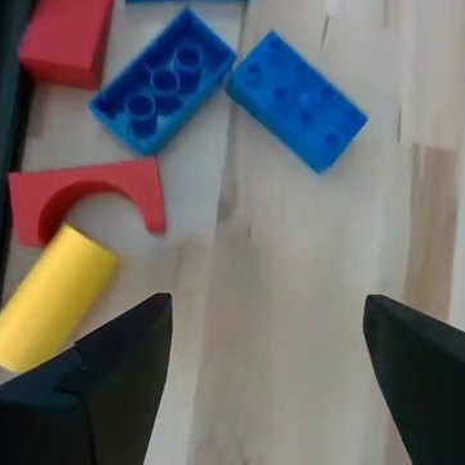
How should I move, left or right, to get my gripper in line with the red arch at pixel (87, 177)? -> left
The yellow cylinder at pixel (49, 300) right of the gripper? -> no
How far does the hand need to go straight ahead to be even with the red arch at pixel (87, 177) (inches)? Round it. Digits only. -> 3
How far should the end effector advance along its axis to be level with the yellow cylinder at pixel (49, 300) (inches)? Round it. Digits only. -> 2
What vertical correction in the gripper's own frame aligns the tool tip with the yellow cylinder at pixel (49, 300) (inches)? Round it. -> down by 1
